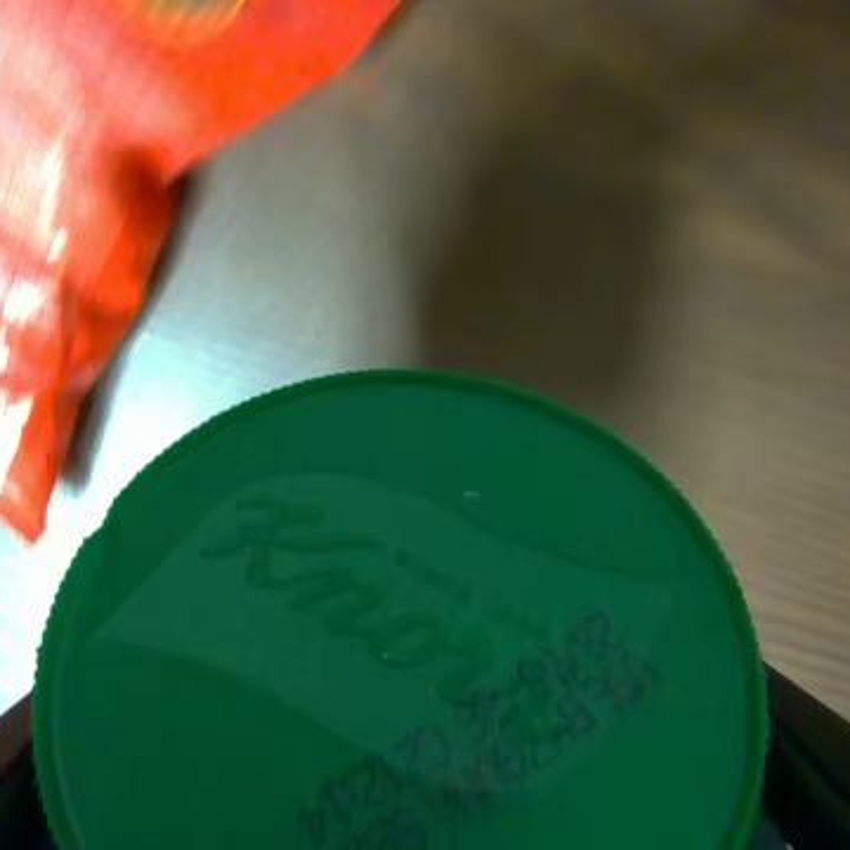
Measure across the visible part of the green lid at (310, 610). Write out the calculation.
Real span ≈ 5.7 cm
Edges: (53, 610), (747, 610)
Span in the image = 747 - 53 = 694 px
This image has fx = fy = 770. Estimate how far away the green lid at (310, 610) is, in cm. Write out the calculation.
Distance = focal length × real span / span in the image = 770 × 5.7 / 694 = 6.3 cm
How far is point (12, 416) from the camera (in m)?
0.159
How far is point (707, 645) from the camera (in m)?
0.063
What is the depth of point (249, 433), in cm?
6.3
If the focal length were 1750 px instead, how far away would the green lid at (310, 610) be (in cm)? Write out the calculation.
Distance = focal length × real span / span in the image = 1750 × 5.7 / 694 = 14.4 cm
